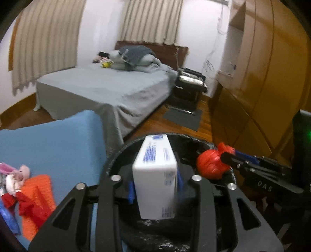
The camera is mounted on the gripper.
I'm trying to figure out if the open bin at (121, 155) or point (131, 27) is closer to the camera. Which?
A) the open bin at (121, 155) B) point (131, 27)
A
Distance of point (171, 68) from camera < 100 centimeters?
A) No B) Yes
A
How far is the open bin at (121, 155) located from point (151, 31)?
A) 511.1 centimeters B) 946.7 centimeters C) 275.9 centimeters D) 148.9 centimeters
C
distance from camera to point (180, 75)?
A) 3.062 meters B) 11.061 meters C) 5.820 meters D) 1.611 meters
D
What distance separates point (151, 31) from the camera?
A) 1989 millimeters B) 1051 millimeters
A
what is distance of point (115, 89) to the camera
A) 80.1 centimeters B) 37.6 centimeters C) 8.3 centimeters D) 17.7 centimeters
A
